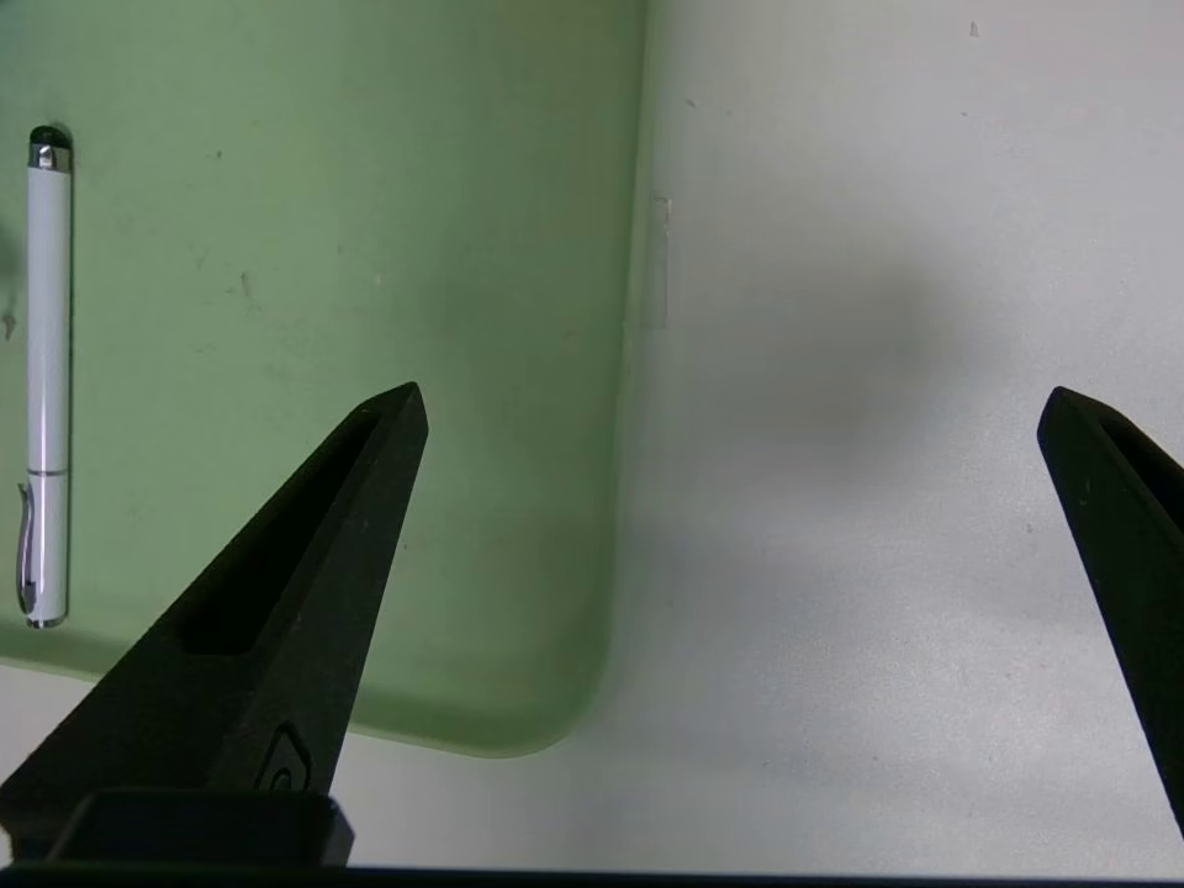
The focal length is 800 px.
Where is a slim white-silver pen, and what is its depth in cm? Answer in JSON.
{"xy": [48, 369], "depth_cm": 21.8}
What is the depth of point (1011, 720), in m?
0.20
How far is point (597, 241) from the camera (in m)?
0.19
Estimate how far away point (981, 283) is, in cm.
18.0
